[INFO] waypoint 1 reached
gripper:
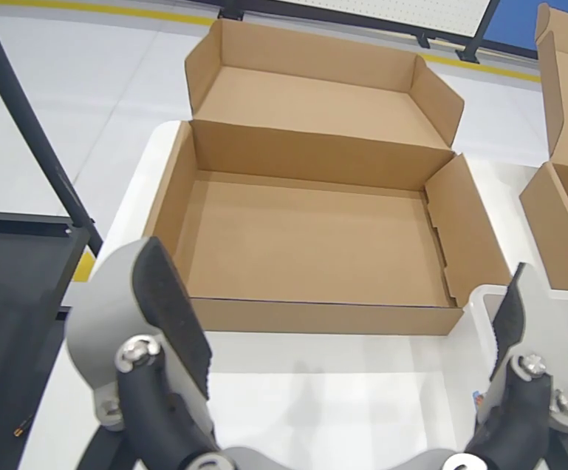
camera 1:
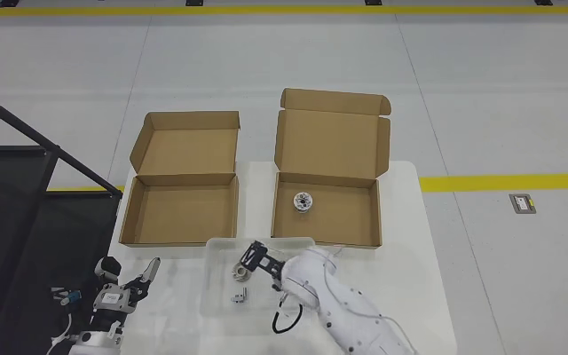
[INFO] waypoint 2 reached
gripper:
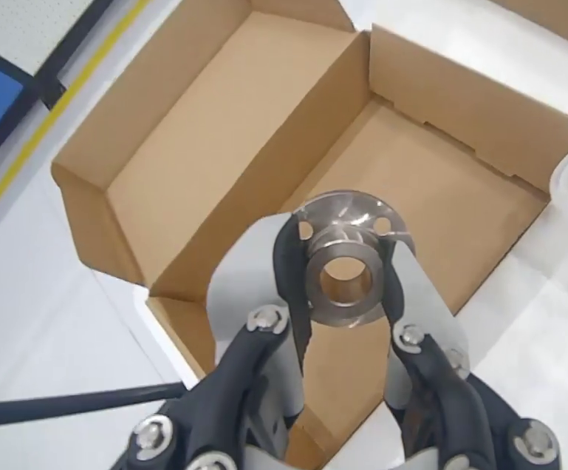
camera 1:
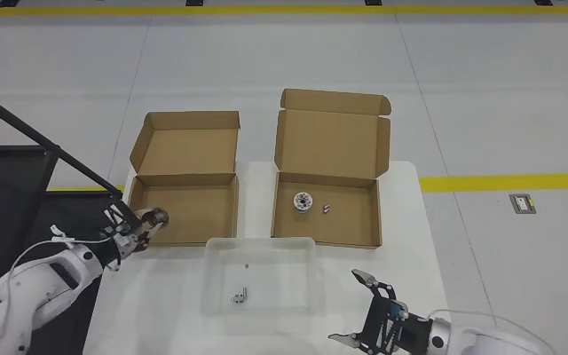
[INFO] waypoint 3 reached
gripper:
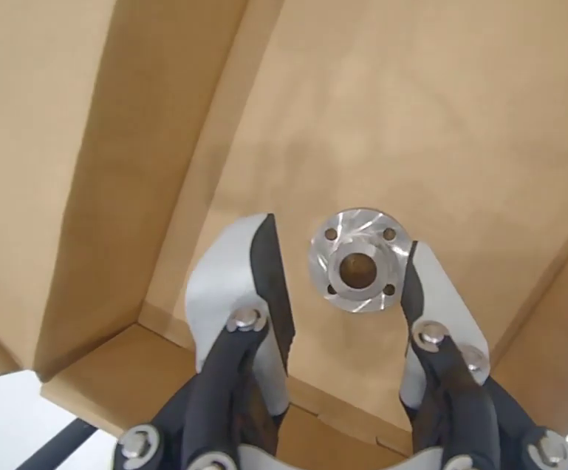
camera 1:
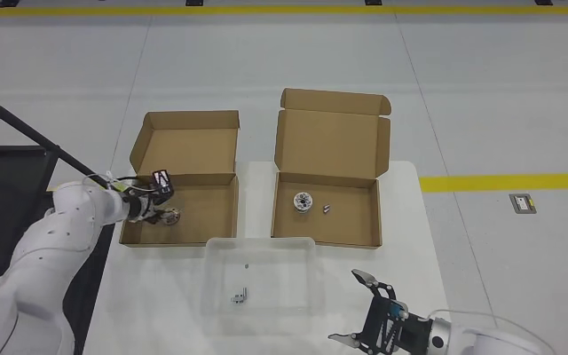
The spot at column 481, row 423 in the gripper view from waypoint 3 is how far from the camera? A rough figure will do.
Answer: 64 millimetres
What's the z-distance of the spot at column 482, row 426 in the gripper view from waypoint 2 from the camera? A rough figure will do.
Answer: 64 millimetres
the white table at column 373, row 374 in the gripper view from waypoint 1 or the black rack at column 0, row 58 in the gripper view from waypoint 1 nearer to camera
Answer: The white table
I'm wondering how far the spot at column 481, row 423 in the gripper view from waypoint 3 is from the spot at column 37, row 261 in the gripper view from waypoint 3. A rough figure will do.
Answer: 170 millimetres
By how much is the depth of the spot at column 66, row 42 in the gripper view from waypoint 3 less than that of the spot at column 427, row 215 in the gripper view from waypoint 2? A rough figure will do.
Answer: 173 millimetres
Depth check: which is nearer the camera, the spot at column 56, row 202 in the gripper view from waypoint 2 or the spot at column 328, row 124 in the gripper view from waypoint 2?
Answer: The spot at column 328, row 124 in the gripper view from waypoint 2
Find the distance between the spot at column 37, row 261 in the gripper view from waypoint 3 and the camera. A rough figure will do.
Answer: 154 millimetres
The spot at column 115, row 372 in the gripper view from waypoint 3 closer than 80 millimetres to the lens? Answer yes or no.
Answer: No
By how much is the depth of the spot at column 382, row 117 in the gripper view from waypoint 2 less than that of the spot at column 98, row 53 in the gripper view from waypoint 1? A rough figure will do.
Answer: 1335 millimetres
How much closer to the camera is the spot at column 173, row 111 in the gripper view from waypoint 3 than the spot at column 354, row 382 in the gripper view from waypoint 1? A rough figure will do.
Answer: 130 millimetres
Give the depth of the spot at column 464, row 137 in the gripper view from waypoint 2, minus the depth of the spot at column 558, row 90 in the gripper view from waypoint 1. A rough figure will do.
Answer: -127 millimetres
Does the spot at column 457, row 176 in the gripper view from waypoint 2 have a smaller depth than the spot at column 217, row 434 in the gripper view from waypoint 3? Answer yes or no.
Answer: No
